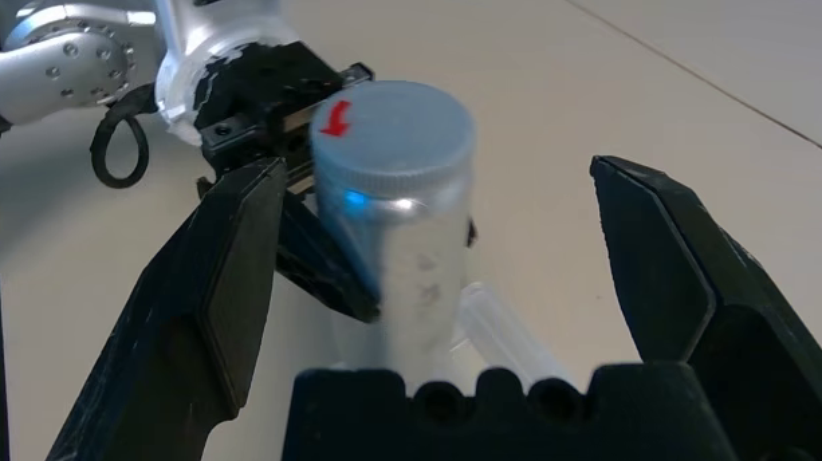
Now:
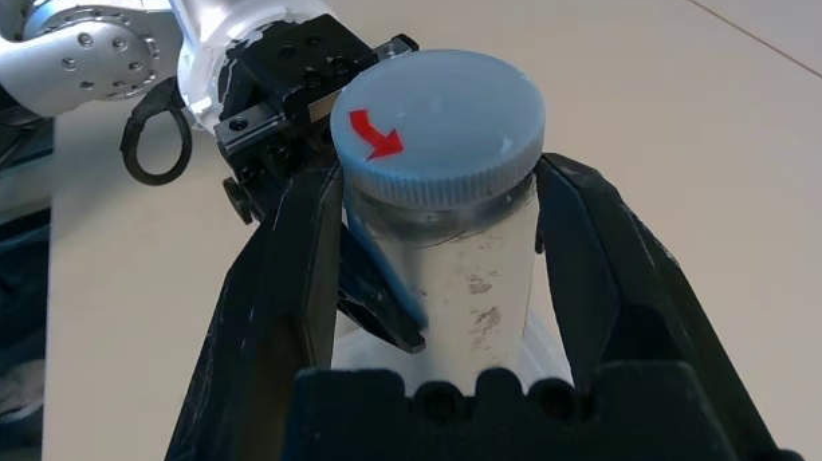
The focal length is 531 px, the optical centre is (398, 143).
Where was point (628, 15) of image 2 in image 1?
[553, 41]
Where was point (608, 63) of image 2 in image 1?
[536, 83]
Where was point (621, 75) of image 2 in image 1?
[548, 94]
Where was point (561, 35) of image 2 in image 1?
[495, 58]
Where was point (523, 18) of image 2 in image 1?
[462, 41]
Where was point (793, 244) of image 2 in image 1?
hidden
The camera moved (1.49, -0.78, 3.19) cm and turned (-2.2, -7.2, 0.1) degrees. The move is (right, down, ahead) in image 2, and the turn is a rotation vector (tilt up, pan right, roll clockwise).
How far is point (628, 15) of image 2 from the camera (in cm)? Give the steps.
In image 1: (553, 41)
Lens distortion: small
Corrected for the turn = (553, 41) rotated by (2.2, 7.2, -0.1) degrees = (630, 14)
Parallax in x = 630 - 628 = 2 px, too small to triangulate
Estimated depth: about 43.2 cm
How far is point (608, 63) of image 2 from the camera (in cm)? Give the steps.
In image 1: (536, 83)
Lens distortion: small
Corrected for the turn = (536, 83) rotated by (2.2, 7.2, -0.1) degrees = (611, 59)
Parallax in y = 59 - 63 = -4 px, too small to triangulate
Estimated depth: about 38.8 cm
